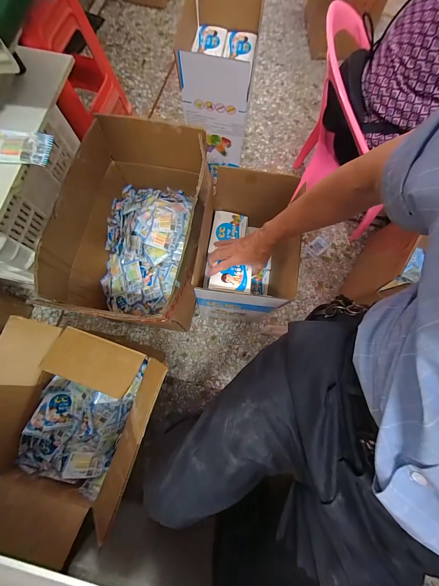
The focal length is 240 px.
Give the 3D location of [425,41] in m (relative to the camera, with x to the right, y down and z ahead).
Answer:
(0.432, -0.526, 0.495)

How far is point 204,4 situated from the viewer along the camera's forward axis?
0.846 metres

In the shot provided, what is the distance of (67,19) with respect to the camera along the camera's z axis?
28.66 inches

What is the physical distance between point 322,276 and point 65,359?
37.97 inches

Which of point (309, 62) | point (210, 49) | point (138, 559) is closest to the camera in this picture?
point (138, 559)

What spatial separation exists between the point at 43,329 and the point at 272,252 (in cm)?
65.0

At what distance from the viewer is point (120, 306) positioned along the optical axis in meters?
0.841

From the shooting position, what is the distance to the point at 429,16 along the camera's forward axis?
490 millimetres

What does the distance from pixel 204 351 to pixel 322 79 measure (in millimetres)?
1624

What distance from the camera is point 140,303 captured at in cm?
82.4

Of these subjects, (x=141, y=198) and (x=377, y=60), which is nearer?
(x=377, y=60)

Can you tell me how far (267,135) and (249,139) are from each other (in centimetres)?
9.7

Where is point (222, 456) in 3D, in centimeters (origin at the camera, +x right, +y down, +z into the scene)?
(0.5, 24.5, 35.5)

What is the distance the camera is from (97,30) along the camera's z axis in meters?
1.425

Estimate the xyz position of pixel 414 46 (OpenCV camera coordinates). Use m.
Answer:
(0.423, -0.534, 0.514)

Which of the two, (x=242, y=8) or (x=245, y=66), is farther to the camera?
(x=242, y=8)

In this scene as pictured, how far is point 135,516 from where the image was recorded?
67.7 centimetres

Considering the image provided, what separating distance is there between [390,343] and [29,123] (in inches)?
26.93

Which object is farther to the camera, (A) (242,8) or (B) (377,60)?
(A) (242,8)

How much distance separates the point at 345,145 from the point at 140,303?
824mm

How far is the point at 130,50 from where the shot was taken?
1.332m

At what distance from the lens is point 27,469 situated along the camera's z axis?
633 millimetres

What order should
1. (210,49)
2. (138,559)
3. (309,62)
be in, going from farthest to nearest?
(309,62)
(210,49)
(138,559)
